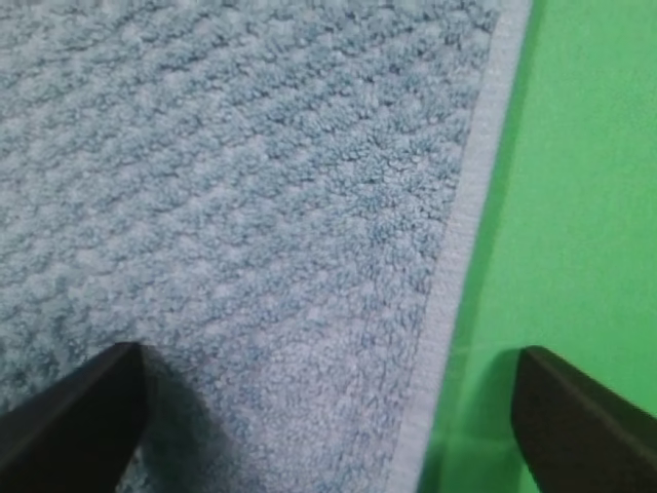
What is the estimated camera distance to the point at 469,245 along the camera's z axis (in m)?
0.120

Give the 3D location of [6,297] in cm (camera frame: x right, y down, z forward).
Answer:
(-7.8, 1.5, 12.4)

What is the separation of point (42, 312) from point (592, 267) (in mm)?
133

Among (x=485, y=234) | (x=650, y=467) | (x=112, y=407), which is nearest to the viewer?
(x=650, y=467)

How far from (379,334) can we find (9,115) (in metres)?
0.103

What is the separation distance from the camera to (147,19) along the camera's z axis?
0.396 ft

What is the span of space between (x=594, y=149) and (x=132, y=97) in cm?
11.0

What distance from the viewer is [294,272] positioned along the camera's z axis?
0.398ft

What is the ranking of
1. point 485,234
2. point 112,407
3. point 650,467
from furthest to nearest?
point 485,234 > point 112,407 > point 650,467

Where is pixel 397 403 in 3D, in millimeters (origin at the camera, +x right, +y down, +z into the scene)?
(17, 41, 122)

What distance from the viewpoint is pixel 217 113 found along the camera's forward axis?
12.1 centimetres

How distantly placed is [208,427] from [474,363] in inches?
2.61

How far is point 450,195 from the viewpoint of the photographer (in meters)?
0.120

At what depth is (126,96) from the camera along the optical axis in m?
0.121

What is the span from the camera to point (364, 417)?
12.2 centimetres

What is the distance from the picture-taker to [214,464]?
12.3 cm

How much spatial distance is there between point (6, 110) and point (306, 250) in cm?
7.9

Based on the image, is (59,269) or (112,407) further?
(59,269)

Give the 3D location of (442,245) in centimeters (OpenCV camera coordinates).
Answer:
(2.7, 0.3, 12.0)

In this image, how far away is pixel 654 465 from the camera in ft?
0.237

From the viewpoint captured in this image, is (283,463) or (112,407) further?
(283,463)

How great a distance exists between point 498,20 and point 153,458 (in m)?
0.132

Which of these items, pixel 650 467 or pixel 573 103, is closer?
pixel 650 467
